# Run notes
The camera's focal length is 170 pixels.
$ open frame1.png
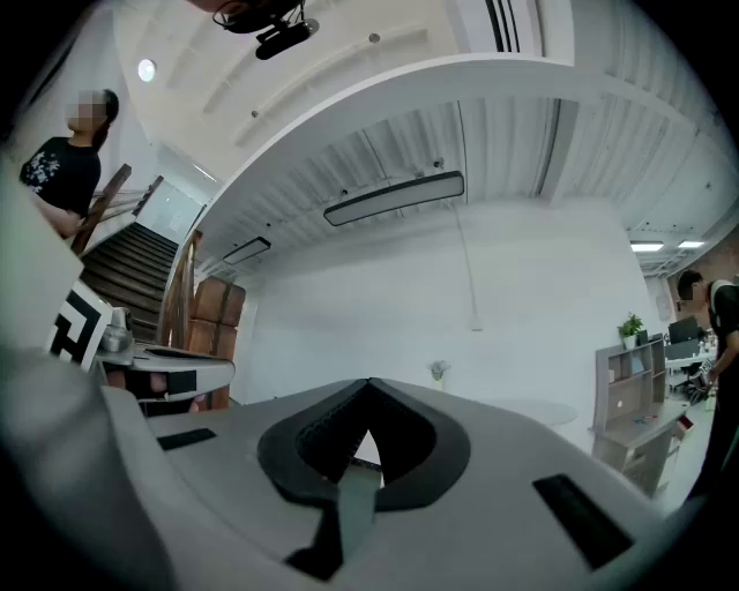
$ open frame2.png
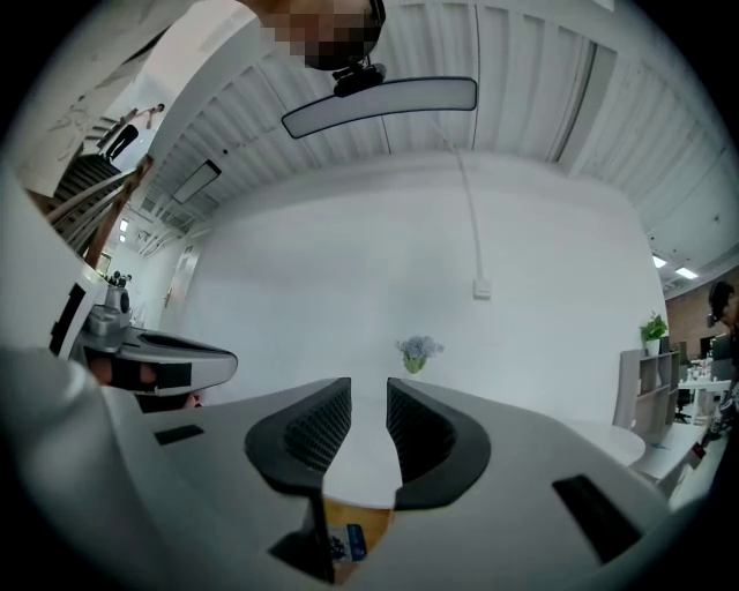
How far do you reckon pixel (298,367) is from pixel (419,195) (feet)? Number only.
4.5
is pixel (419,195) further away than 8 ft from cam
No.
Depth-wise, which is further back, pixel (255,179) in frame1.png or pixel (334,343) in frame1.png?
pixel (334,343) in frame1.png
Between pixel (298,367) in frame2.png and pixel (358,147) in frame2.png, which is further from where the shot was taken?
pixel (358,147) in frame2.png
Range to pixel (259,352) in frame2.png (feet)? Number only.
3.5
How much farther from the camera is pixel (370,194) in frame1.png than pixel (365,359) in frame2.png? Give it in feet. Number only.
1.5
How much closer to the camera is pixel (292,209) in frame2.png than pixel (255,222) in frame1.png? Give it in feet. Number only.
2.1
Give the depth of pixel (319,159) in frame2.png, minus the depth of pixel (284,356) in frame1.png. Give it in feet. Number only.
-1.7
